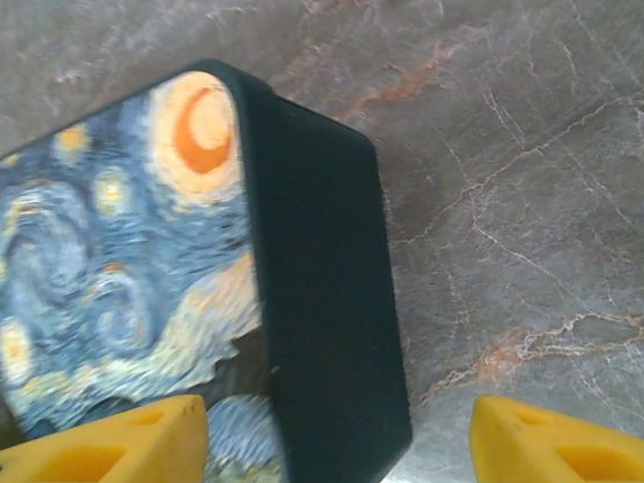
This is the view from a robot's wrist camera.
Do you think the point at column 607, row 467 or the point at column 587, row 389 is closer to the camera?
the point at column 607, row 467
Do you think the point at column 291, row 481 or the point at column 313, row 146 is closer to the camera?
the point at column 291, row 481
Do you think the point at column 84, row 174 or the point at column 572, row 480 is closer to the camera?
the point at column 572, row 480
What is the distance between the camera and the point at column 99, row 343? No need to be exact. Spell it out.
thirteen centimetres
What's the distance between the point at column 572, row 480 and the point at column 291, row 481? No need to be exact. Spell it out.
six centimetres
